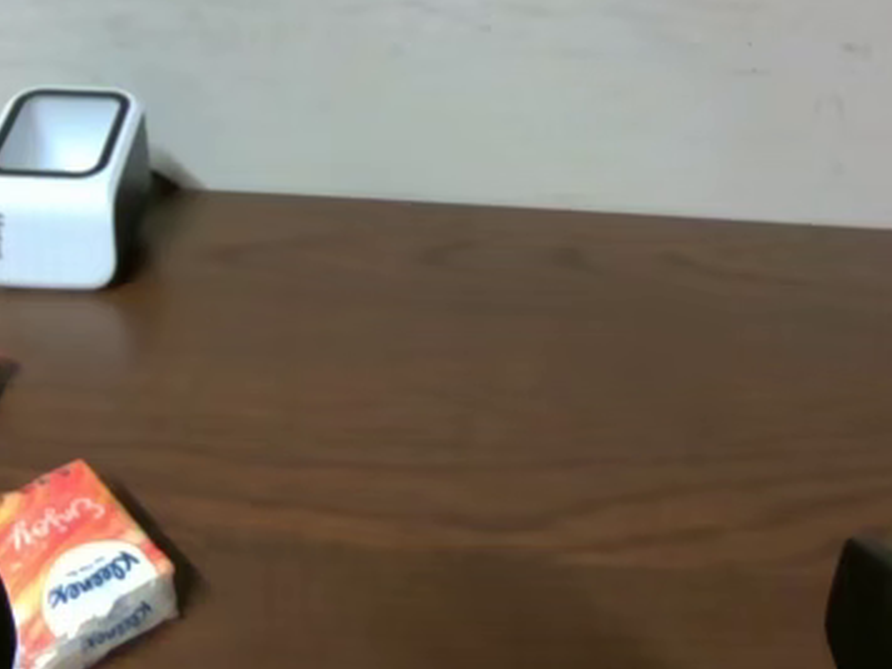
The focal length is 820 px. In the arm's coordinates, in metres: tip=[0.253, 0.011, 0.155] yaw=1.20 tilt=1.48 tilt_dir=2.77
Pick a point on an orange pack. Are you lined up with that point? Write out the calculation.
Orange pack: pixel (78, 562)
Where the gripper would land if lowered straight down: below the picture
Error right in the picture ≈ -0.102 m
Error up in the picture ≈ 0.127 m
Picture right, in the arm's axes = (cos(yaw), sin(yaw)) = (cos(1.20), sin(1.20)) = (0.362, 0.932)
Picture up, in the arm's axes = (-sin(yaw), cos(yaw)) = (-0.932, 0.362)
Move = error right · picture right + error up · picture up = -0.102 · (0.362, 0.932) + 0.127 · (-0.932, 0.362) = (-0.155, -0.049) m
New position = tip + move = (0.253, 0.011) + (-0.155, -0.049) = (0.098, -0.038) m
Distance to move = √((-0.155)² + (-0.049)²) = 0.163 m
Lined up (within 0.02 m)? 0.163 ≥ 0.02, so no
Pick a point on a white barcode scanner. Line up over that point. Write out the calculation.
White barcode scanner: pixel (56, 181)
Where the gripper would land if lowered straight down: below the picture
Error right in the picture ≈ -0.194 m
Error up in the picture ≈ 0.373 m
Picture right, in the arm's axes = (cos(yaw), sin(yaw)) = (cos(1.20), sin(1.20)) = (0.362, 0.932)
Picture up, in the arm's axes = (-sin(yaw), cos(yaw)) = (-0.932, 0.362)
Move = error right · picture right + error up · picture up = -0.194 · (0.362, 0.932) + 0.373 · (-0.932, 0.362) = (-0.418, -0.046) m
New position = tip + move = (0.253, 0.011) + (-0.418, -0.046) = (-0.165, -0.035) m
Distance to move = √((-0.418)² + (-0.046)²) = 0.421 m
Already lined up (within 0.02 m)? 0.421 ≥ 0.02, so no
